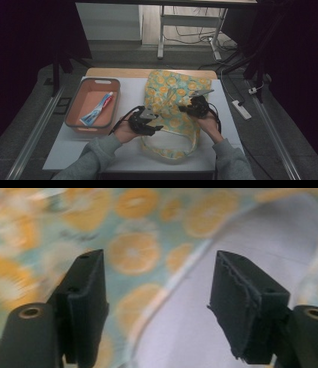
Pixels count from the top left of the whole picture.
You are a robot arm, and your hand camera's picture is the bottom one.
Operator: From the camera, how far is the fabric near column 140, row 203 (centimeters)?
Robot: About 26.8 cm
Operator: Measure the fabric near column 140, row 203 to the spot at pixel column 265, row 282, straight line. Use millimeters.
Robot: About 201 mm
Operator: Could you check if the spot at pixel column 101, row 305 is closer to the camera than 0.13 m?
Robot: Yep
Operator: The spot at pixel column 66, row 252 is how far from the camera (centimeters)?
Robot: About 24.8 cm
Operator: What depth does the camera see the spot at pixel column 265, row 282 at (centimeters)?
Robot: About 9.1 cm
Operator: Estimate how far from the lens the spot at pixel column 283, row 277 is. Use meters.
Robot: About 0.231 m
